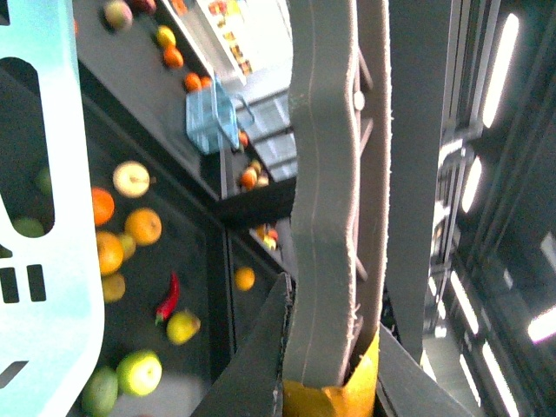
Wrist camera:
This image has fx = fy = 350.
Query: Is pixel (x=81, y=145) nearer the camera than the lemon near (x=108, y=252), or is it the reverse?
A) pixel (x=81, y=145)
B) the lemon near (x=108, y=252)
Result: A)
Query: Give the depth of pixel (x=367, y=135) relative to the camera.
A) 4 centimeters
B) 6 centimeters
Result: B)
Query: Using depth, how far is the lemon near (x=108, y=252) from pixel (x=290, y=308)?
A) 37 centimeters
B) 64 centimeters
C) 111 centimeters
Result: B)
